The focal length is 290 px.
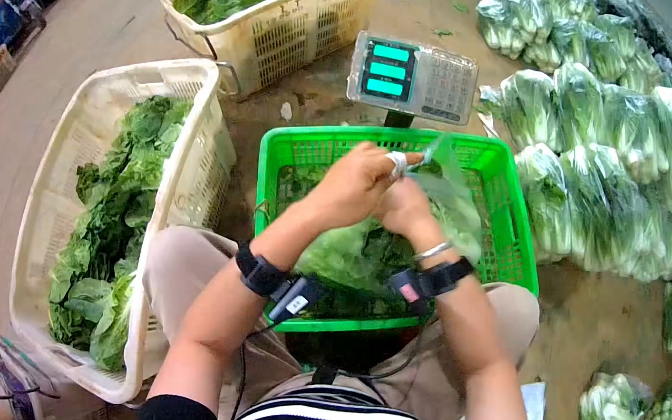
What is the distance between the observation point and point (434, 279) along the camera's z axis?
338 millimetres

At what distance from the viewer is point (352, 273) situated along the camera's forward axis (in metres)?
0.449

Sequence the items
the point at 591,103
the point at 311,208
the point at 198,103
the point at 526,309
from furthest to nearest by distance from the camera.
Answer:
the point at 591,103, the point at 198,103, the point at 526,309, the point at 311,208

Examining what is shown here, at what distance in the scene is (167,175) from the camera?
428mm

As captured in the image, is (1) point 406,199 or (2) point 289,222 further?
(1) point 406,199

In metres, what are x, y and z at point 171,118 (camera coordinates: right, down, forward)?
(-0.386, -0.222, 0.587)

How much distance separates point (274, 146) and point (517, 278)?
2.075ft

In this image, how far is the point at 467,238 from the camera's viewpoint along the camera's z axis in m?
0.485

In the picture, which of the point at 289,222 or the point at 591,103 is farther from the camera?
the point at 591,103

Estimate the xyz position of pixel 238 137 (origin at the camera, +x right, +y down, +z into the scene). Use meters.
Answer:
(-0.313, -0.237, 0.885)

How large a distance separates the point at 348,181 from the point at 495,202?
57.1cm

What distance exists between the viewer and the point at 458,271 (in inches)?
12.69

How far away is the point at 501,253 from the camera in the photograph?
2.115 feet

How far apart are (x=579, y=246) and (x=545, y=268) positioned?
0.251 m

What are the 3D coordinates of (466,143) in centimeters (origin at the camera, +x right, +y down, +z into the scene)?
(31.7, -17.0, 65.9)

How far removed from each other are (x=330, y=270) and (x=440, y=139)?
0.936 ft

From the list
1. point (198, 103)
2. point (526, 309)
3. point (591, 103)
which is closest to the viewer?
point (526, 309)

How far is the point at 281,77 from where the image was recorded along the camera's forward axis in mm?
922

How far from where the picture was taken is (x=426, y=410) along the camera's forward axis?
348 millimetres

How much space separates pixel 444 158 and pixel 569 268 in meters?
0.828

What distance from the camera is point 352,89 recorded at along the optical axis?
1.676 feet

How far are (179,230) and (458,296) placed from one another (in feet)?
1.225

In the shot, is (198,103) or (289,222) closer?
(289,222)
